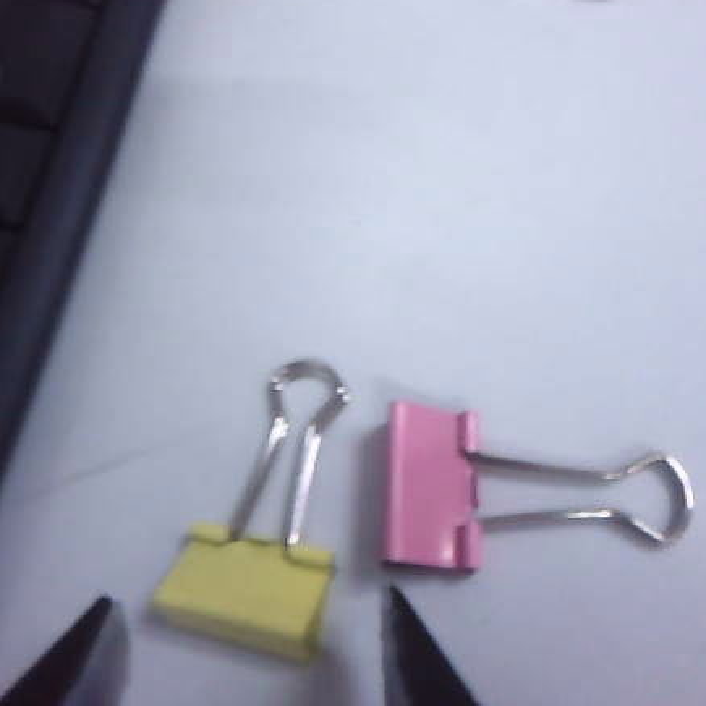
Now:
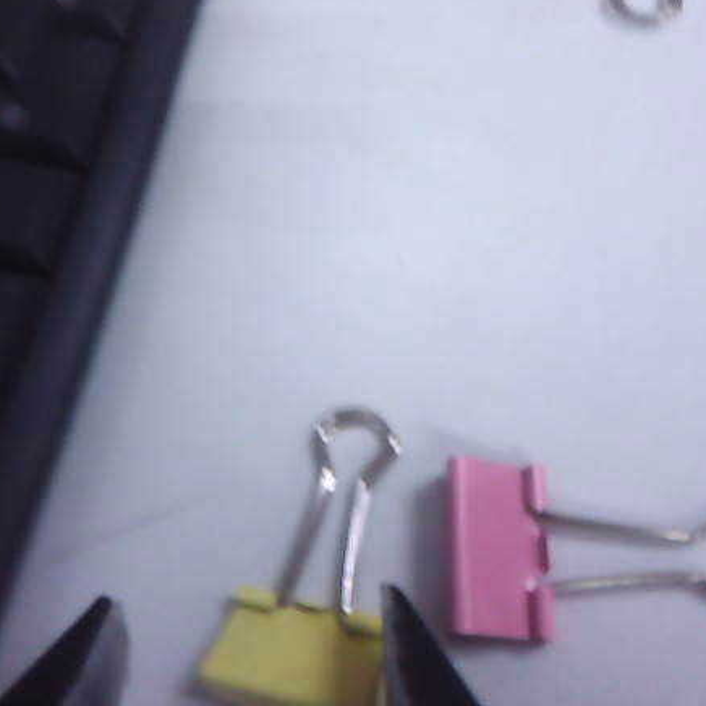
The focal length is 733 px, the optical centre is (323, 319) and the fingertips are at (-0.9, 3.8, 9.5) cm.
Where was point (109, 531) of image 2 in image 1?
[76, 475]
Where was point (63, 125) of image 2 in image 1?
[36, 87]
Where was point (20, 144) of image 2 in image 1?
out of view
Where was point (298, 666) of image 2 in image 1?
[247, 594]
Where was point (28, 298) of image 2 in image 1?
[0, 253]
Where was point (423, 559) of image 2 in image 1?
[365, 496]
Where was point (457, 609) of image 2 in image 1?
[391, 541]
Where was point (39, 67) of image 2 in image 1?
[14, 30]
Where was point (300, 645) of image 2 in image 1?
[249, 575]
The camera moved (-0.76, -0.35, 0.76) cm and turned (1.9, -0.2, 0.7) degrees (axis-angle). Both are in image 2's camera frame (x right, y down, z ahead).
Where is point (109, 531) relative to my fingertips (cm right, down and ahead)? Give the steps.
Same point in image 1: (76, 475)
Lens distortion: small
Without the rotation = (76, 475) rotated by (-1.9, 0.2, -0.7) degrees = (79, 503)
Shift in x = 79 - 109 = -30 px
Pixels from centre = 79 - 323 = -244 px
Depth = (focal length * move right - pixels from centre * move ahead) / shift = (733 * (-0.76) - (-244) * 0.76) / (-30) = (-557.08 - (-185.44)) / (-30) = -371.64 / (-30) = 12.4 cm
Right of the camera = (x - centre x) * depth / focal length = (109 - 323) * 12.4 / 733 = -3.6 cm
Down from the camera = (y - centre y) * depth / focal length = (531 - 319) * 12.4 / 733 = 3.6 cm
Offset = (right, down, depth) - fingertips = (-3.6, 3.6, 12.4) - (-0.9, 3.8, 9.5) = (-2.7, -0.2, 2.9) cm
Between the fingers? no
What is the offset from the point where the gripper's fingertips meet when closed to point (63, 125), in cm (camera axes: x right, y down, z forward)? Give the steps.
Same point in image 1: (36, 87)
Lens distortion: small
Without the rotation = (36, 87) rotated by (-1.9, 0.2, -0.7) degrees = (39, 117)
Shift in x = 39 - 63 = -24 px
Pixels from centre = 39 - 323 = -284 px
Depth = (focal length * move right - pixels from centre * move ahead) / shift = (733 * (-0.76) - (-284) * 0.76) / (-24) = (-557.08 - (-215.84)) / (-24) = -341.24 / (-24) = 14.2 cm
Right of the camera = (x - centre x) * depth / focal length = (63 - 323) * 14.2 / 733 = -5.0 cm
Down from the camera = (y - centre y) * depth / focal length = (125 - 319) * 14.2 / 733 = -3.8 cm
Offset = (right, down, depth) - fingertips = (-5.0, -3.8, 14.2) - (-0.9, 3.8, 9.5) = (-4.1, -7.6, 4.7) cm
Between the fingers? no
